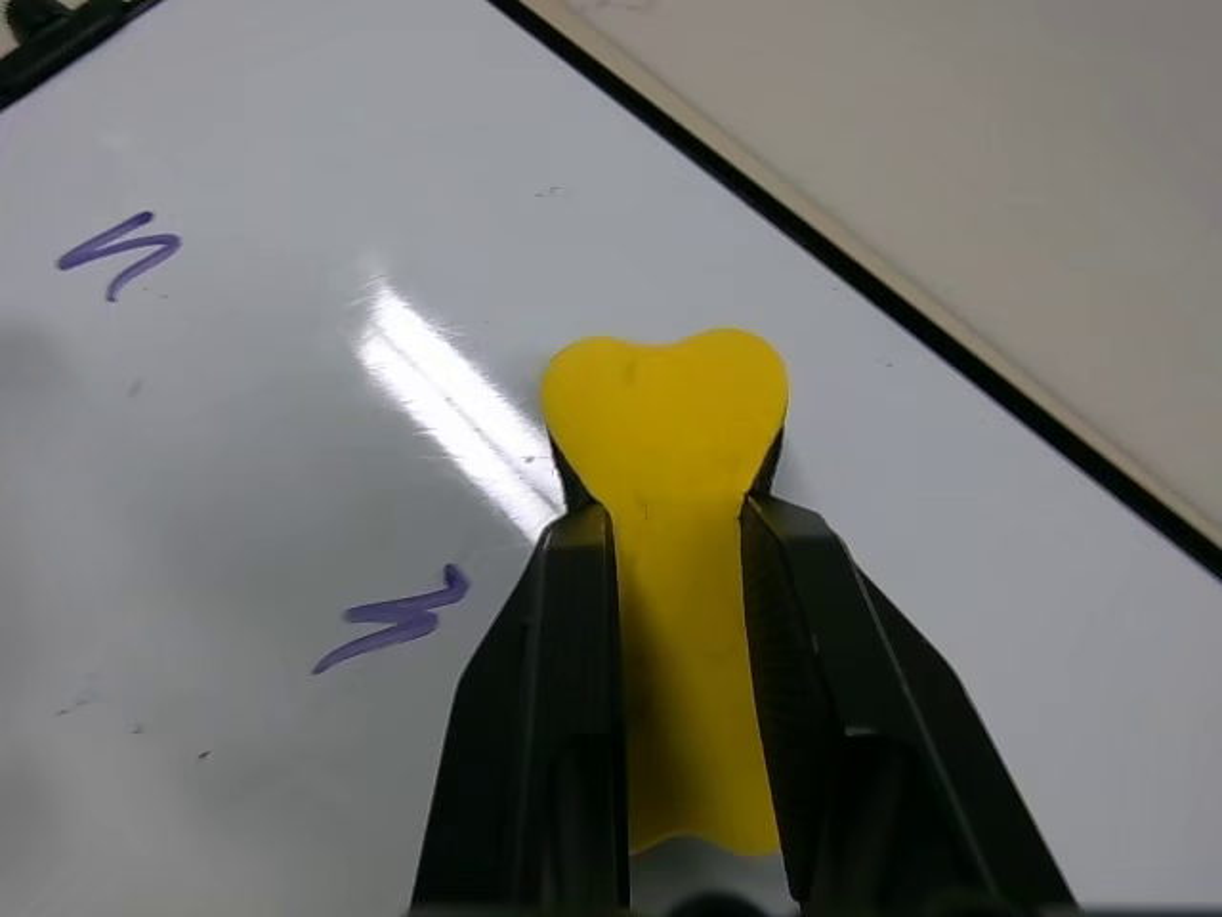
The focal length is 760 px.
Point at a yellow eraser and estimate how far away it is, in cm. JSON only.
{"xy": [669, 430], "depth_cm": 10.5}
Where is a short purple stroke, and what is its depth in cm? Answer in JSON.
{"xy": [104, 243], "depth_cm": 15.0}
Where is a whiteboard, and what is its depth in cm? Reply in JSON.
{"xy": [252, 447], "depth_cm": 13.6}
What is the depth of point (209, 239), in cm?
15.0
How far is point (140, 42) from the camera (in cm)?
16.4
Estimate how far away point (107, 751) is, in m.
0.120
